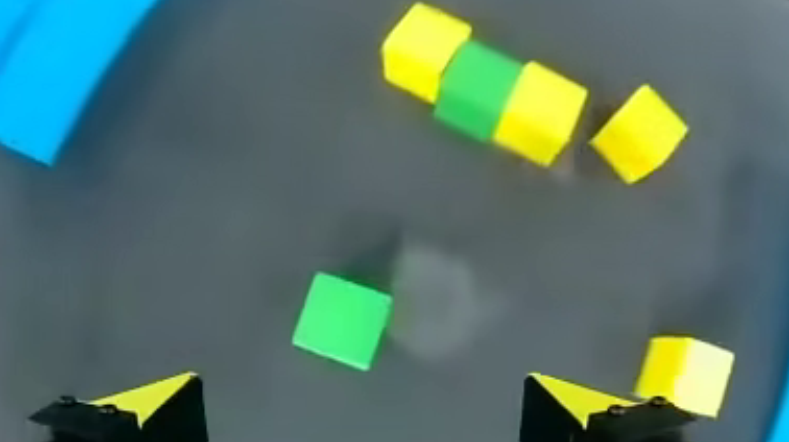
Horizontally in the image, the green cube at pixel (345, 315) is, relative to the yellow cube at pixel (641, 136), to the left.
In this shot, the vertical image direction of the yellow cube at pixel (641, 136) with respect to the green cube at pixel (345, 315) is up.
